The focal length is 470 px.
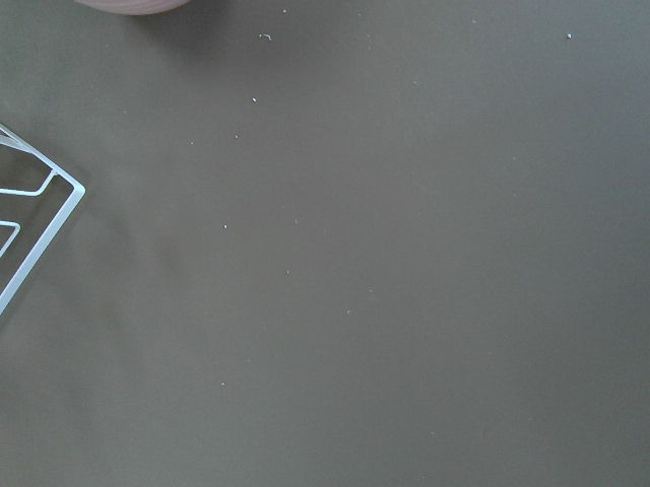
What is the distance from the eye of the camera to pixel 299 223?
0.395 m

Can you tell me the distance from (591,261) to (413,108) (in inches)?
7.37

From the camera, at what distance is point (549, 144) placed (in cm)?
37.8

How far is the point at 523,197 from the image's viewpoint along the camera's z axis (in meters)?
0.379

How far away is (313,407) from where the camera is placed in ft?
1.279

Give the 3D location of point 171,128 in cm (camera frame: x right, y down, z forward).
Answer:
(-13.3, -10.2, 40.6)

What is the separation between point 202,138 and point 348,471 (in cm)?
30.3

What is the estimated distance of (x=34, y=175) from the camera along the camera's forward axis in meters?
0.416

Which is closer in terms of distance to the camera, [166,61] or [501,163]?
[501,163]

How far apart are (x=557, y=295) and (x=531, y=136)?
129mm

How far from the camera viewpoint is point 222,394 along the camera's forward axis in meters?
0.397

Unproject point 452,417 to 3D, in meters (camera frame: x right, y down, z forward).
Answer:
(0.102, 0.138, 0.380)

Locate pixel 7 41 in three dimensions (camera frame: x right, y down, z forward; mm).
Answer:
(-286, -185, 422)

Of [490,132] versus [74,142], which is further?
[74,142]

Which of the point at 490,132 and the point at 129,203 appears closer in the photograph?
the point at 490,132

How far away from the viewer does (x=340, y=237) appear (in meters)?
0.391

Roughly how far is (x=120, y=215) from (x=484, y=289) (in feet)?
1.027

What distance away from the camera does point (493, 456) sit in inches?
14.82

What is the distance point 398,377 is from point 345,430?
2.42 inches

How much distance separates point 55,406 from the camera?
0.410 m

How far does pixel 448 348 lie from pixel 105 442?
302 mm
